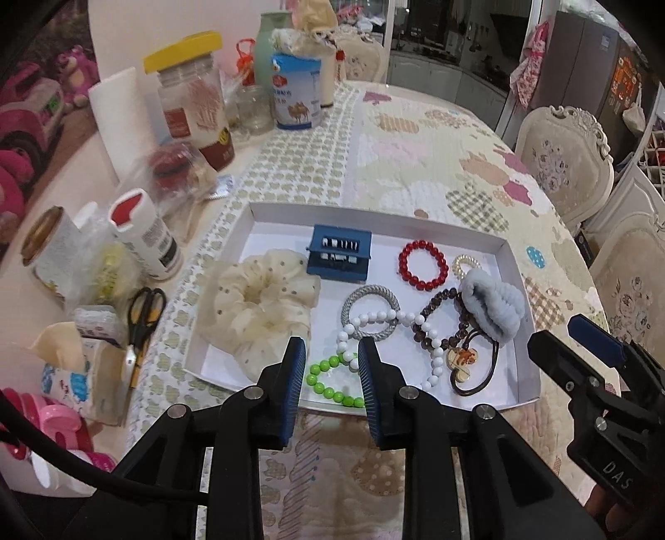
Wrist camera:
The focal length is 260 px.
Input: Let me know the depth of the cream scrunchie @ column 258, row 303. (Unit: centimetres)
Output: 22.3
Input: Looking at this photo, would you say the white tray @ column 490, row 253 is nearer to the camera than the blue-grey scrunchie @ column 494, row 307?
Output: no
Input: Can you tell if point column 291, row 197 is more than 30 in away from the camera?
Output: no
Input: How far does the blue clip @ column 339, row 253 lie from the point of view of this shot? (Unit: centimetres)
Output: 25.3
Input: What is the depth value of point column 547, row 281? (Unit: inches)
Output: 11.2
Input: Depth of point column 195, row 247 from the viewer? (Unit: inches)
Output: 11.7
